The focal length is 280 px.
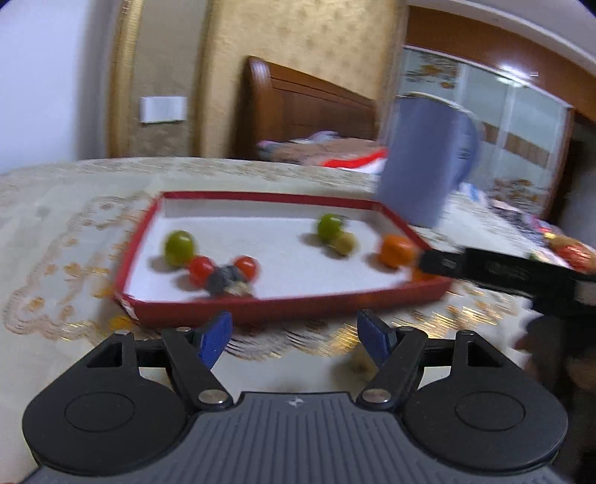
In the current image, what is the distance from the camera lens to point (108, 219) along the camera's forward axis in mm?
309

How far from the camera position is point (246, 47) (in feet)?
3.365

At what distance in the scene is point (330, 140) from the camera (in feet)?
5.120

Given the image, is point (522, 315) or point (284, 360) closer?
point (284, 360)

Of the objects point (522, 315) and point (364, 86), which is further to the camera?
point (364, 86)

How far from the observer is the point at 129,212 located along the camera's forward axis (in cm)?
32.4

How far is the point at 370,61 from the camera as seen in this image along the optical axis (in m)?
2.101

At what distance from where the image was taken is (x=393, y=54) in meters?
2.372

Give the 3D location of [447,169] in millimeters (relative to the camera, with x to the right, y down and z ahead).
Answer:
(273, -140, 433)

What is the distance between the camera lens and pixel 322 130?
1.663 metres

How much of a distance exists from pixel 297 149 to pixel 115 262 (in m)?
1.086

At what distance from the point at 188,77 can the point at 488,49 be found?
357.3 centimetres

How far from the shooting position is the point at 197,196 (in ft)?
1.095

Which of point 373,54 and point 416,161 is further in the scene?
point 373,54

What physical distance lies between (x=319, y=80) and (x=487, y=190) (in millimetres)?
2705

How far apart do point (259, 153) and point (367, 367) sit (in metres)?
1.143

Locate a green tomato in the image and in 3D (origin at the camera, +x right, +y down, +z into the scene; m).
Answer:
(180, 248), at (-0.105, 0.001, 0.241)

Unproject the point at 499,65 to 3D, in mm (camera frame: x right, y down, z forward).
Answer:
(2502, -2227, 2152)

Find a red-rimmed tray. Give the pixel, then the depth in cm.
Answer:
(283, 303), 20.2 cm
